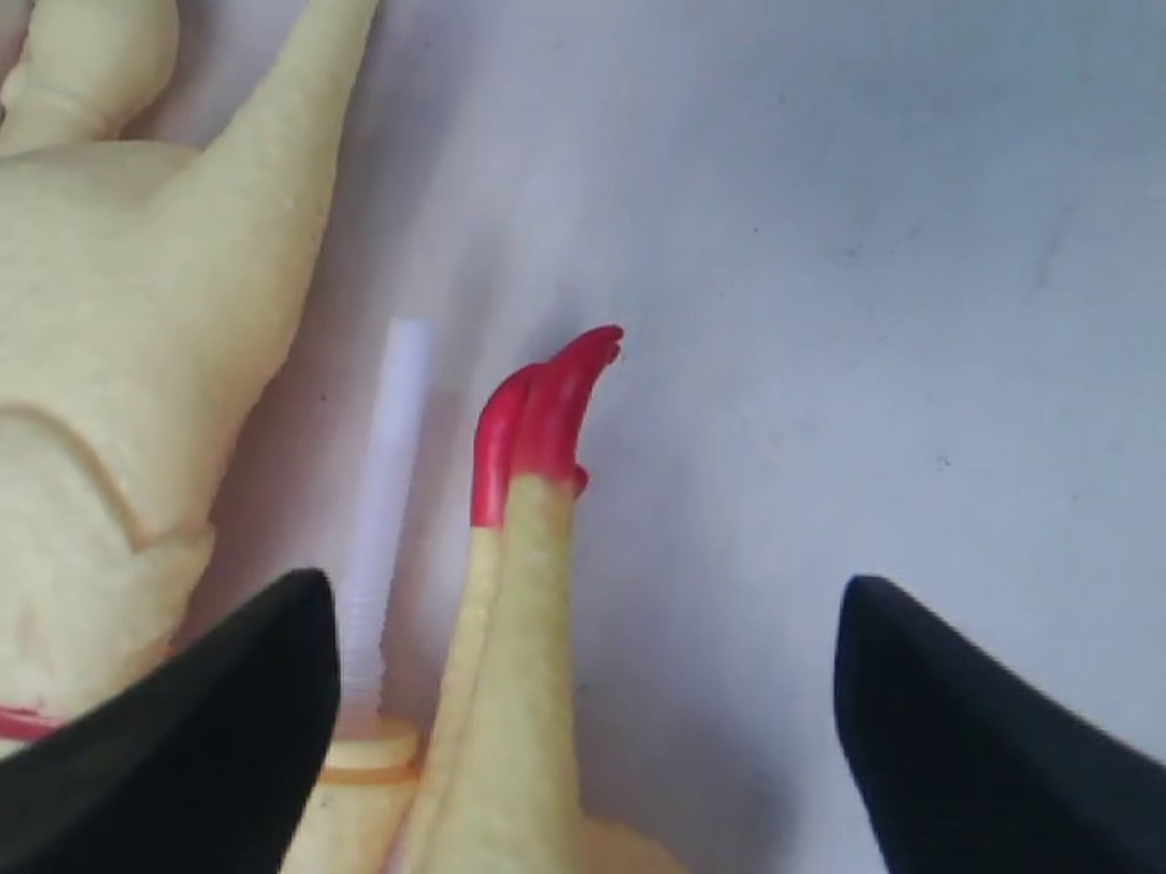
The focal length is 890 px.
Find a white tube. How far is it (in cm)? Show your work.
Position in the image: (403, 383)
Opposite edges: (348, 709), (409, 318)
Size in the image = √((409 - 348)² + (709 - 318)²) = 396 px
True size ≈ 10.4 cm
Depth = focal length · true size / size in the image = 890 · 10.4 / 396 = 23.4 cm
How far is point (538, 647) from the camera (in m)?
0.161
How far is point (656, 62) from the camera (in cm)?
26.4
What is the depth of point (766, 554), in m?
0.226
